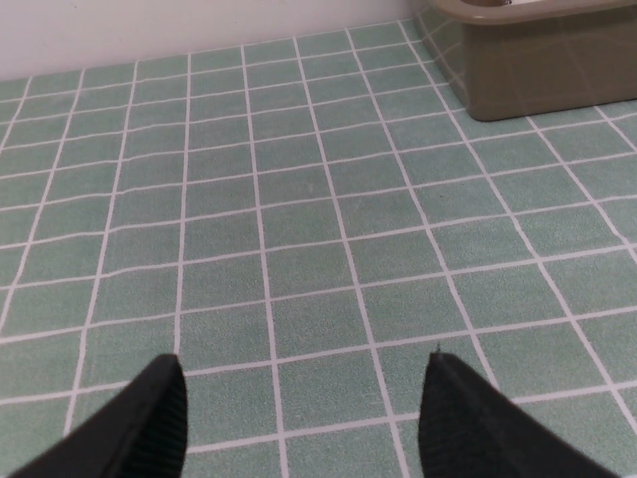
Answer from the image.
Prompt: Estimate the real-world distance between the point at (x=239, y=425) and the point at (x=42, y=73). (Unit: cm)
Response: Approximately 42.3 cm.

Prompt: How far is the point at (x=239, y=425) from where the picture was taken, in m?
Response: Roughly 0.264 m from the viewpoint.

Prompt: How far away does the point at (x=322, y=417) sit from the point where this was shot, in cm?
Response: Looks like 26.4 cm.

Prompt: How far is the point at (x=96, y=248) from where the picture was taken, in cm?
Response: 35.7 cm.

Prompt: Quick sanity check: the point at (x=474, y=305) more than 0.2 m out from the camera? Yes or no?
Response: yes

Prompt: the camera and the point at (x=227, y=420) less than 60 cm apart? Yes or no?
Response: yes

